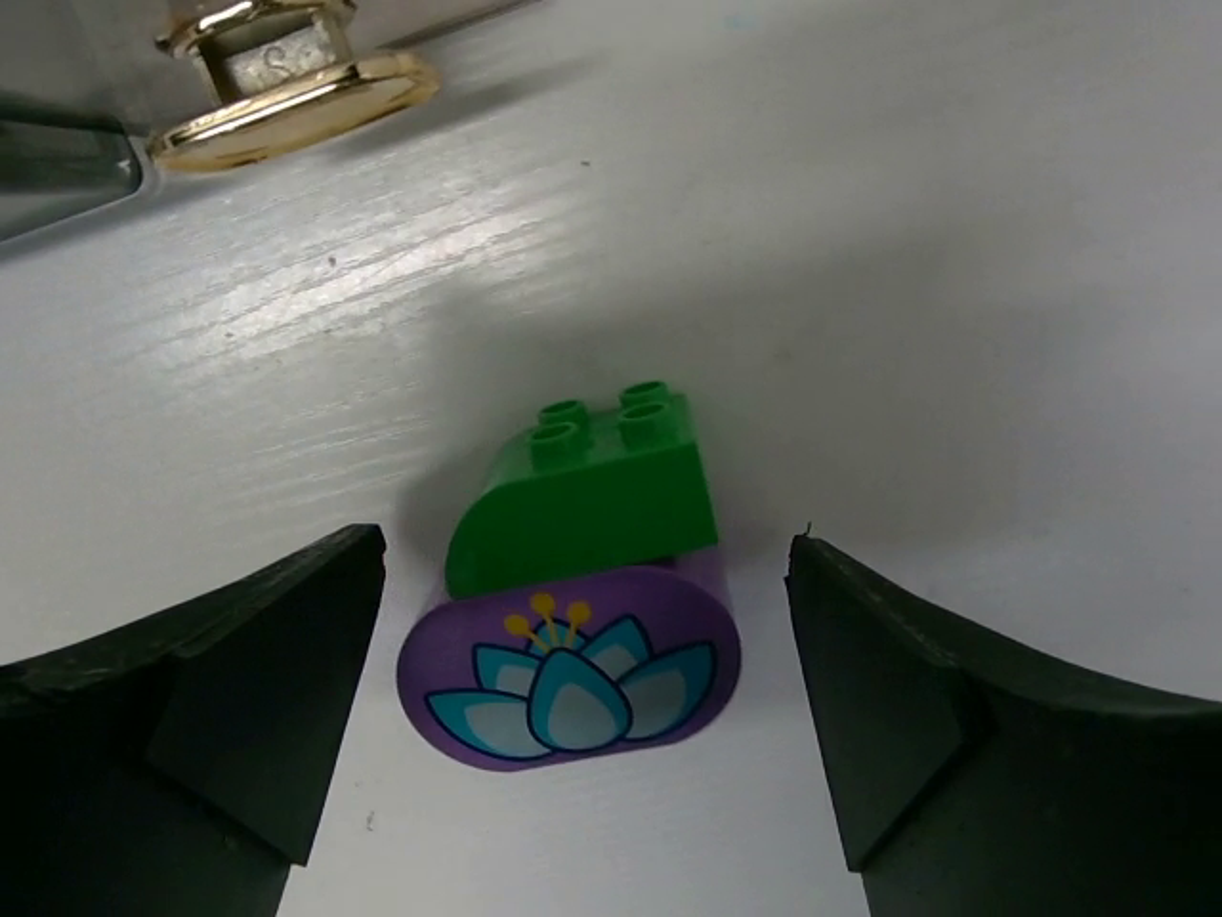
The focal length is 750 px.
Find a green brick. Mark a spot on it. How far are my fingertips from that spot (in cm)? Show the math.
Where the fingertips would meet: pixel (580, 549), depth: about 14.9 cm
Green brick: pixel (592, 491), depth: about 12.3 cm
Ahead = object depth - fingertip depth = 12.3 - 14.9 = -2.6 cm
Right of the fingertips: about 0.3 cm
Down from the fingertips: about -1.2 cm
Straight-line distance = sqrt(ahead^2 + right^2 + down^2) = sqrt((-2.6)^2 + 0.3^2 + (-1.2)^2) = 2.9 cm
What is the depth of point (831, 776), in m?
0.120
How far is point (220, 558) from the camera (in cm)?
16.5
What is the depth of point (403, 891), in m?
0.195
